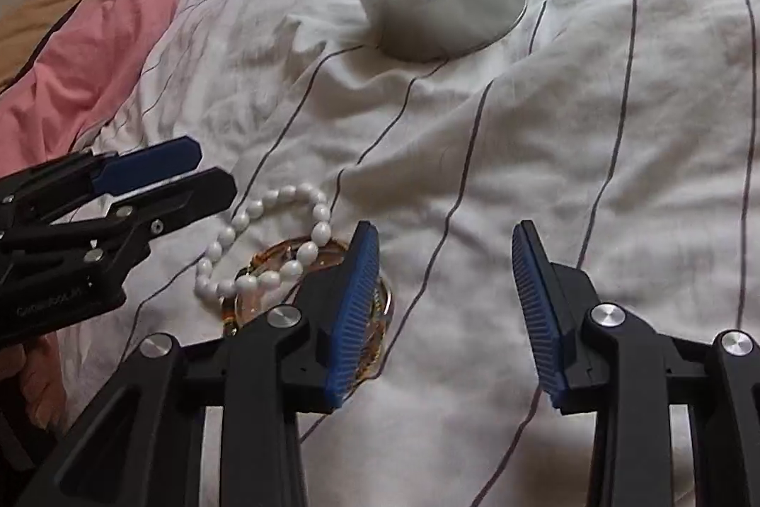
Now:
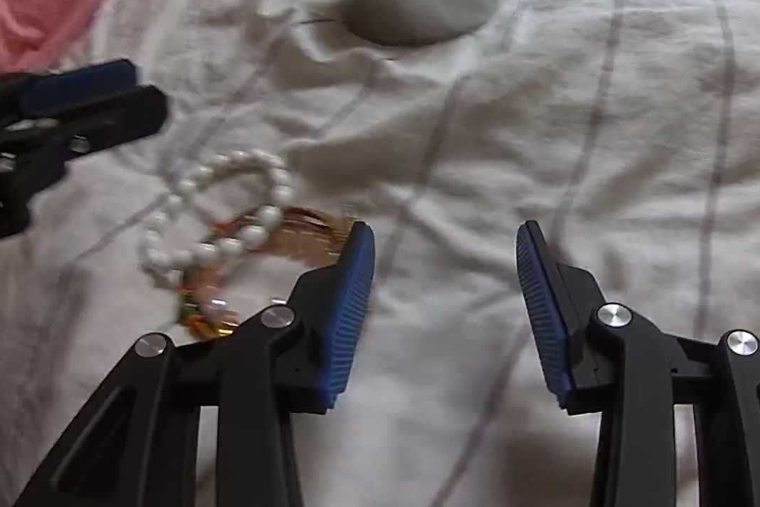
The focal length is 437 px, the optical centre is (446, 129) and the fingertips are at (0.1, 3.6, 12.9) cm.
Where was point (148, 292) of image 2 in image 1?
[209, 322]
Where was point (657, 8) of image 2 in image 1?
out of view
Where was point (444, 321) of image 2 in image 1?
[487, 325]
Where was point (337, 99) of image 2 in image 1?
[375, 123]
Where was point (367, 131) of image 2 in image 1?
[403, 150]
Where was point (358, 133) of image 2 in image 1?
[395, 153]
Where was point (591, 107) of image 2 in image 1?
[618, 97]
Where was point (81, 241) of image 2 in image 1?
[151, 284]
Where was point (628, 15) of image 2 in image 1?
out of view
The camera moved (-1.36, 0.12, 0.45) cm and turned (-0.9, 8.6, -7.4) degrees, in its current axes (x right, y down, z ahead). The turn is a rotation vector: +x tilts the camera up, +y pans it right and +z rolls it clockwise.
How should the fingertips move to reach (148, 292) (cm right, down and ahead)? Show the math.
Same point in image 1: (209, 322)
Lens distortion: too large to triangulate
Depth by eye ≈ 12.7 cm
Right of the camera ≈ -11.2 cm
Down from the camera ≈ 6.1 cm
Offset = (right, down, depth) - fingertips = (-11.2, 6.1, 12.7) - (0.1, 3.6, 12.9) = (-11.3, 2.5, -0.2) cm
Would closing now pinch that exact spot? no
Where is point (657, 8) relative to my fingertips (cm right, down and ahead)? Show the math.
Same point in image 1: out of view, so can't triangulate
Depth by eye ≈ 19.1 cm
Right of the camera ≈ 10.3 cm
Down from the camera ≈ -6.0 cm
Offset = (right, down, depth) - fingertips = (10.3, -6.0, 19.1) - (0.1, 3.6, 12.9) = (10.2, -9.6, 6.2) cm
Would closing now pinch that exact spot? no
